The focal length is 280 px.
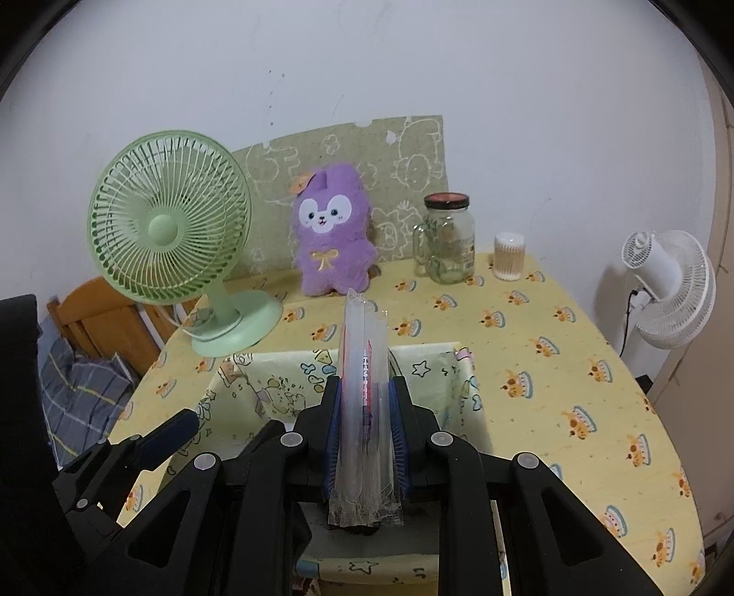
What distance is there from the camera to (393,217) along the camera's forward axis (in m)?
0.512

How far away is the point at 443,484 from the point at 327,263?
1.341 feet

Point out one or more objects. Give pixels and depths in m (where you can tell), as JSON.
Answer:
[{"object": "flat clear plastic packet", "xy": [365, 390]}, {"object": "yellow tablecloth", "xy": [551, 349], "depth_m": 0.293}, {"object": "white fan", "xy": [670, 284]}, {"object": "glass jar", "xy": [447, 239]}]

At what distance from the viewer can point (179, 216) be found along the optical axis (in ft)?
0.804

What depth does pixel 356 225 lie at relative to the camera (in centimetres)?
43.6

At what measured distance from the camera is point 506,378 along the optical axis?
0.275 metres

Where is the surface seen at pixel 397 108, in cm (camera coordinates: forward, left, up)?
(39.5, -5.7, 35.8)

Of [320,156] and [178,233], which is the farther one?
[320,156]

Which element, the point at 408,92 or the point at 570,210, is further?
the point at 570,210

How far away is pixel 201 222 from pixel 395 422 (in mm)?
298

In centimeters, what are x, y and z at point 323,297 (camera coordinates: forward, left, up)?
(48.3, 7.2, 2.9)

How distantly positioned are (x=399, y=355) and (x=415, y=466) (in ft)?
0.432

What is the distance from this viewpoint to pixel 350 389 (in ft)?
0.376

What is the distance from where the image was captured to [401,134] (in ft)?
1.385

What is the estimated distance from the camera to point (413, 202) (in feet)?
1.620

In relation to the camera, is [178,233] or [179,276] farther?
[179,276]

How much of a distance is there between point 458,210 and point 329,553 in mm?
440

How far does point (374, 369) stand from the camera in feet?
0.392
